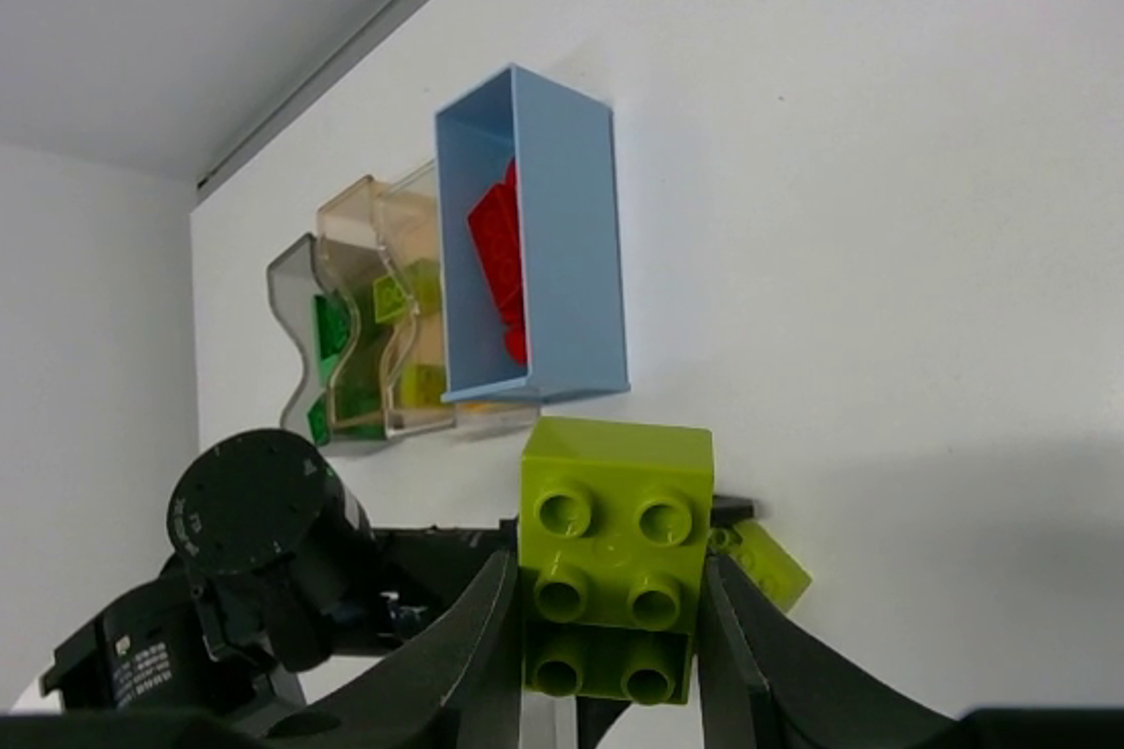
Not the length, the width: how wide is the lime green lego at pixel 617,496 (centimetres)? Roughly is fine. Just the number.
3
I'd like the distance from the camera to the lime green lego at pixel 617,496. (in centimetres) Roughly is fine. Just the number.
13
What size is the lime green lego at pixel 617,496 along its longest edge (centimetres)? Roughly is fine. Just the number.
5
